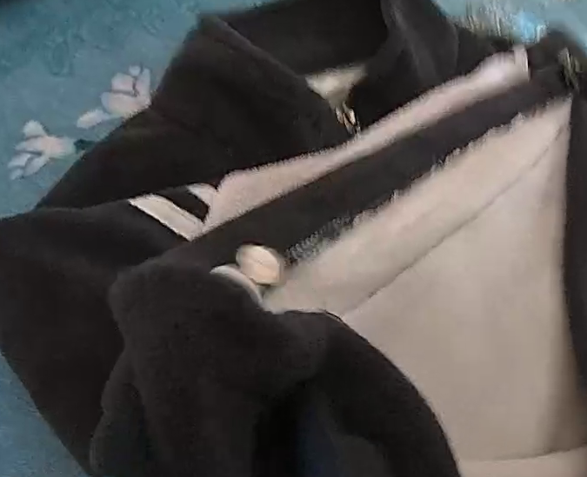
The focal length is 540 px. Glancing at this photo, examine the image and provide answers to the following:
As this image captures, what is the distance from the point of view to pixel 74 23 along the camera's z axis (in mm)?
257

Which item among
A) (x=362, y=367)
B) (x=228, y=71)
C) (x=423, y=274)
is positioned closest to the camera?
(x=362, y=367)

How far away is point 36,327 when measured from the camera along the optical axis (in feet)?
0.535

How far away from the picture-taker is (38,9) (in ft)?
0.844

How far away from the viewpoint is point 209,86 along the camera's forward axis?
8.79 inches

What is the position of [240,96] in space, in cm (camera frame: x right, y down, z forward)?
(-2.2, -6.1, 22.1)

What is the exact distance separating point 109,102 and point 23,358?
134mm

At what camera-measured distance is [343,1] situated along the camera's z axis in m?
0.259

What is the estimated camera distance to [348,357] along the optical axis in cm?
11.0

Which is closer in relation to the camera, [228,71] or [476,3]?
[228,71]

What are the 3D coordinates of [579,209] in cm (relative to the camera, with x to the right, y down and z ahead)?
(11.7, -1.1, 19.4)

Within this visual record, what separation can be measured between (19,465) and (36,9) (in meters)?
0.240

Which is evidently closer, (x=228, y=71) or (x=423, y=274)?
(x=423, y=274)

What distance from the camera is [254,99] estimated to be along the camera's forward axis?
22.0 centimetres

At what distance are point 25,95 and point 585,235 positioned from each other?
0.261m

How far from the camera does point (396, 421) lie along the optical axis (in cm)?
10.7

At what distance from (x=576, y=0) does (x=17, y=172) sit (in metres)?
0.456
